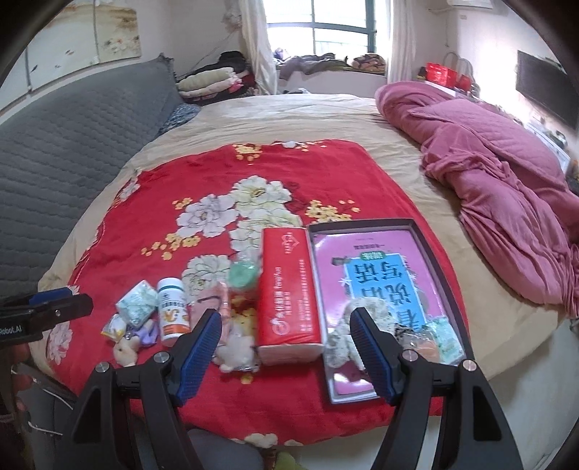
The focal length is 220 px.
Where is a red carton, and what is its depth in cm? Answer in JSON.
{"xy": [288, 325], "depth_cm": 23.0}
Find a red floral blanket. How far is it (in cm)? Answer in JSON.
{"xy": [177, 221], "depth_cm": 48.9}
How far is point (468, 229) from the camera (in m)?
0.40
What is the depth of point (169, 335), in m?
0.27
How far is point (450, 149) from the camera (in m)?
0.49
